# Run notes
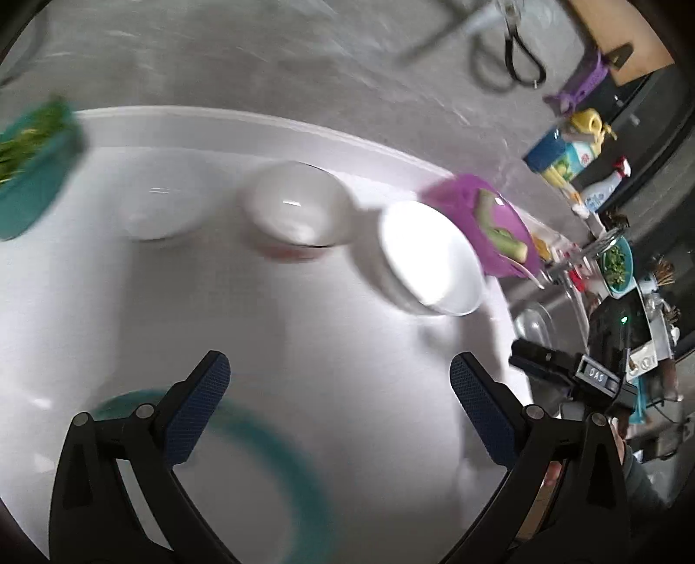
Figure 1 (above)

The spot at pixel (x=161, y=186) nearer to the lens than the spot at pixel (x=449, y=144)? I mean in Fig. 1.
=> yes
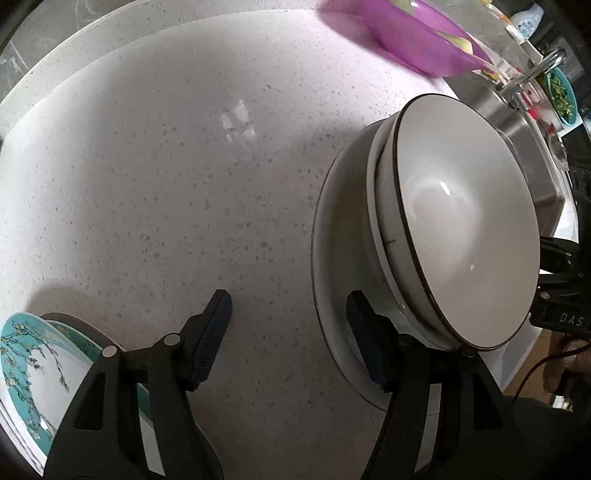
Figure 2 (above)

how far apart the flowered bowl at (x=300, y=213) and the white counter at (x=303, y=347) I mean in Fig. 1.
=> 16.0 cm
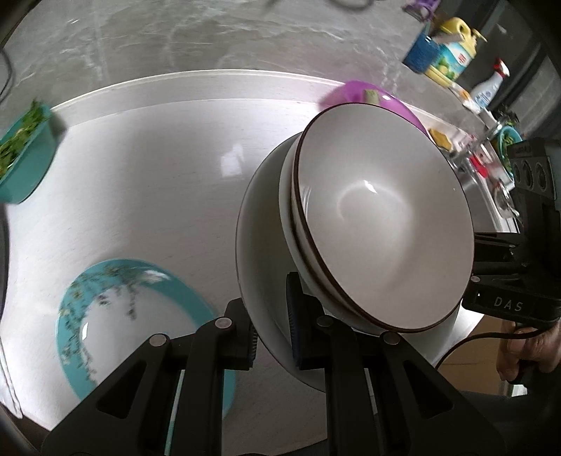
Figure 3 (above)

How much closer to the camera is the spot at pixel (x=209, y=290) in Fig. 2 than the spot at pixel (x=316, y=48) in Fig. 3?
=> 16.4 cm
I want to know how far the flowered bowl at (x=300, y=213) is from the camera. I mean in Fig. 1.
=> 31.0 cm
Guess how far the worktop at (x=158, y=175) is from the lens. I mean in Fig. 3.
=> 24.6 cm
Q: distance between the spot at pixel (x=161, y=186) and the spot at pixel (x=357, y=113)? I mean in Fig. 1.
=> 25.3 cm
